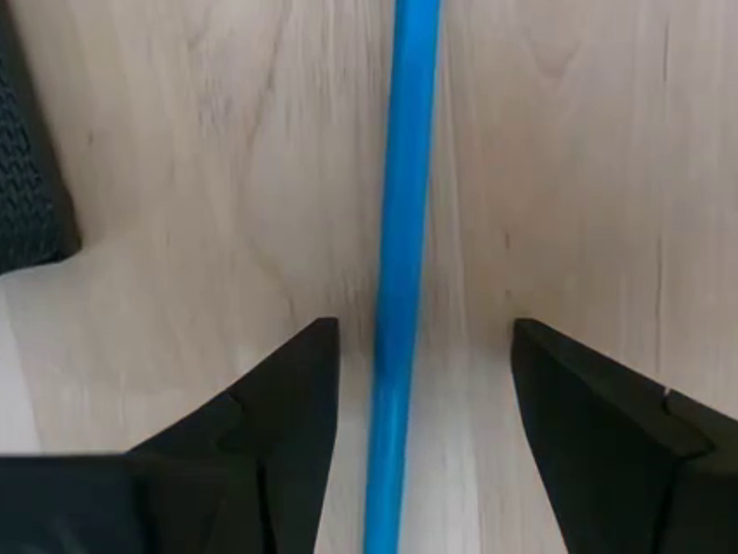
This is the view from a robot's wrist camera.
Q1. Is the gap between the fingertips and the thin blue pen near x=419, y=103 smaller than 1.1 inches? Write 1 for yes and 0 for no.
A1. 0

